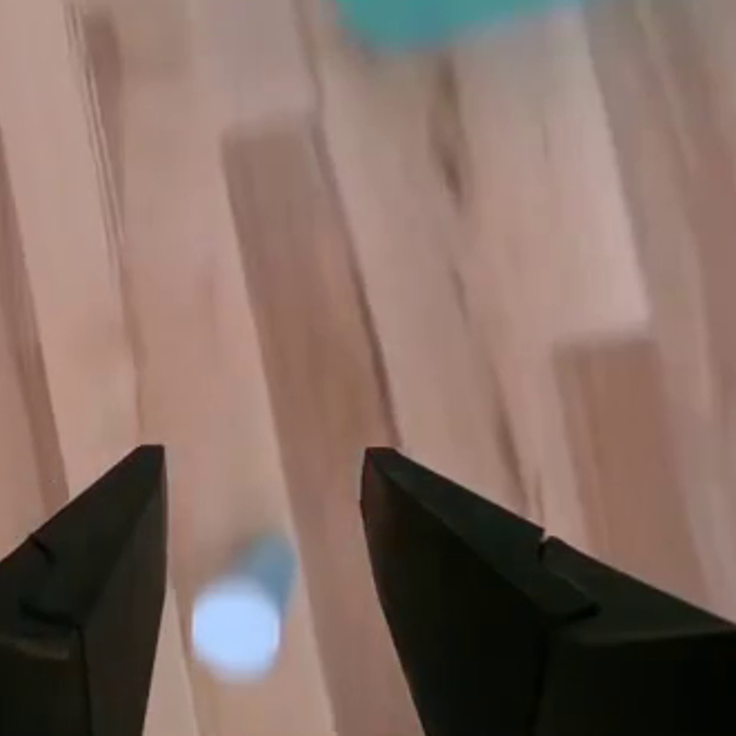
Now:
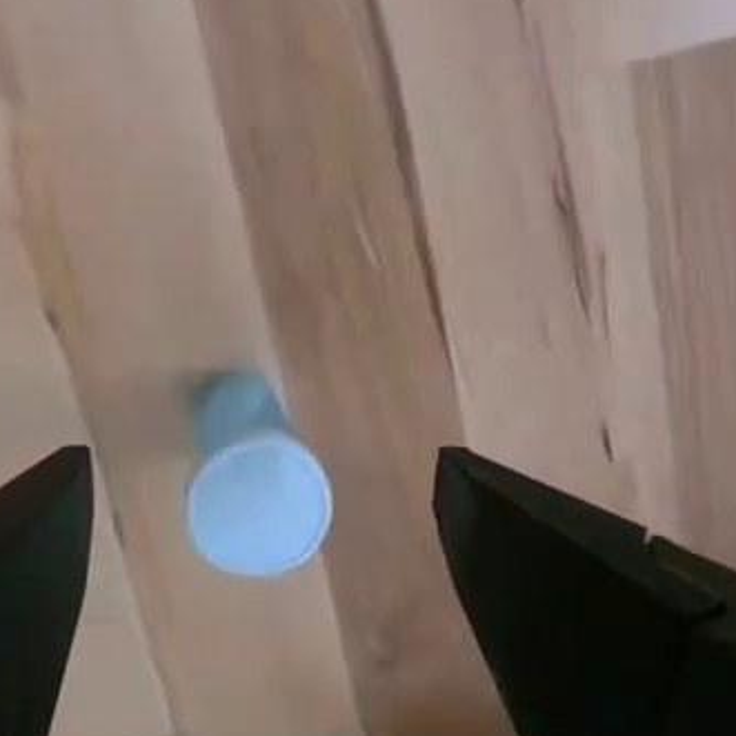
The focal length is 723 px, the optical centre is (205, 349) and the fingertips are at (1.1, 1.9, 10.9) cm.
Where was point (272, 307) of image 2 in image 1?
[291, 492]
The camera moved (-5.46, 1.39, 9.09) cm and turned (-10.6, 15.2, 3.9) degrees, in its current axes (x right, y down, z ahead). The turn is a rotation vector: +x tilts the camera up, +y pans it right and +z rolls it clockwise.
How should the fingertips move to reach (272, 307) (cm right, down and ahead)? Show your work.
Same point in image 1: (291, 492)
Lens distortion: small
Corrected for the turn = (291, 492) rotated by (10.6, -15.2, -3.9) degrees = (103, 356)
Disparity in x = 103 - 272 = -169 px
Pixels from centre = 103 - 205 = -102 px
Depth = (focal length * move right - pixels from centre * move ahead) / disparity = (723 * (-5.46) - (-102) * 9.09) / (-169) = (-3947.58 - (-927.18)) / (-169) = -3020.4 / (-169) = 17.9 cm
Right of the camera = (x - centre x) * depth / focal length = (272 - 205) * 17.9 / 723 = 1.7 cm
Down from the camera = (y - centre y) * depth / focal length = (307 - 349) * 17.9 / 723 = -1.0 cm
From the fingertips = (right, down, depth) - fingertips = (1.7, -1.0, 17.9) - (1.1, 1.9, 10.9) = (0.6, -2.9, 7.0) cm
Between the fingers? no
